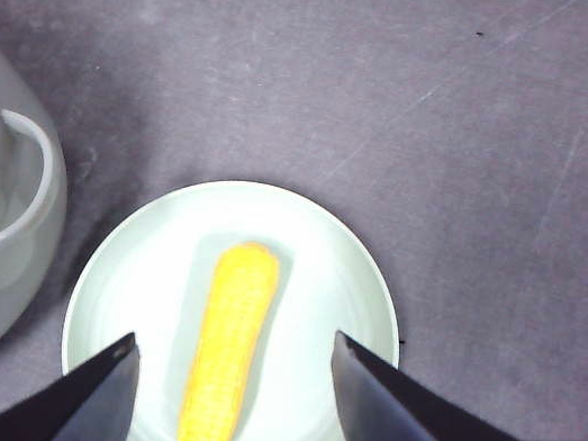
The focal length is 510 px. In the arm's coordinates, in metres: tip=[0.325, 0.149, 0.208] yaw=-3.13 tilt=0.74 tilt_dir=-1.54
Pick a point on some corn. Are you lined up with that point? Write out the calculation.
Corn: pixel (229, 349)
Spot straight below the gripper: (238, 395)
Gap right in the picture ≈ -0.006 m
Gap up in the picture ≈ 0.025 m
Picture right, in the arm's axes = (cos(yaw), sin(yaw)) = (cos(-3.13), sin(-3.13)) = (-1.000, -0.012)
Picture up, in the arm's axes = (-sin(yaw), cos(yaw)) = (0.012, -1.000)
Move = gap right × picture right + gap up × picture up = -0.006 × (-1.000, -0.012) + 0.025 × (0.012, -1.000) = (0.006, -0.025) m
Target = tip + move = (0.325, 0.149) + (0.006, -0.025) = (0.331, 0.124) m
Distance to move = √(0.006² + (-0.025)²) = 0.026 m
Lined up (within 0.02 m)? 0.026 ≥ 0.02, so no
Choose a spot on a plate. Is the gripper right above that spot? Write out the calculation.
Plate: pixel (351, 281)
Spot straight below the gripper: (238, 395)
Gap right in the picture ≈ 0.071 m
Gap up in the picture ≈ 0.072 m
Picture right, in the arm's axes = (cos(yaw), sin(yaw)) = (cos(-3.13), sin(-3.13)) = (-1.000, -0.012)
Picture up, in the arm's axes = (-sin(yaw), cos(yaw)) = (0.012, -1.000)
Move = gap right × picture right + gap up × picture up = 0.071 × (-1.000, -0.012) + 0.072 × (0.012, -1.000) = (-0.070, -0.073) m
Target = tip + move = (0.325, 0.149) + (-0.070, -0.073) = (0.255, 0.076) m
Distance to move = √((-0.070)² + (-0.073)²) = 0.101 m
Lined up (within 0.02 m)? 0.101 ≥ 0.02, so no
